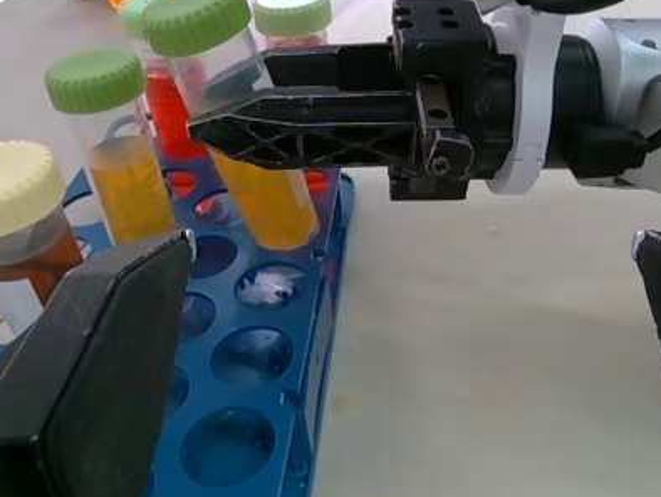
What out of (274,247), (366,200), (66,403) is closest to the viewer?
(66,403)

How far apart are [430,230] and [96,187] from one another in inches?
6.55

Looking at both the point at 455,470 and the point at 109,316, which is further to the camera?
the point at 455,470

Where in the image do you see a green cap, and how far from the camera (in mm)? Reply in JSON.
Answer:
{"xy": [94, 81], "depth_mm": 232}

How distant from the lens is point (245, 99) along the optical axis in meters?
0.221

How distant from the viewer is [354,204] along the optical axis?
14.61 inches

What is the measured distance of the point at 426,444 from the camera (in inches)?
9.76

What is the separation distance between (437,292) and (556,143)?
107mm

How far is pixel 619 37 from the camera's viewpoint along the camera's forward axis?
0.695 ft

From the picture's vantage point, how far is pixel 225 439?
21.4cm

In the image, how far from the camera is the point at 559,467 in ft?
0.759

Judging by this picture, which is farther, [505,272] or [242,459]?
[505,272]

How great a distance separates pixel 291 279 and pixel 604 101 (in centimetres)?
13.3

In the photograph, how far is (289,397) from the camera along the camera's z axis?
0.216 m

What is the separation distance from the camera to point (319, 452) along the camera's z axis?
0.829 feet

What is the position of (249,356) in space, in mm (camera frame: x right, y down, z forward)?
(-29, 38, 238)

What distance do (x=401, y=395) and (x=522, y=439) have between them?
0.050 metres

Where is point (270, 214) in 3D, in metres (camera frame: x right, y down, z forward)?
(-0.023, -0.014, 0.262)
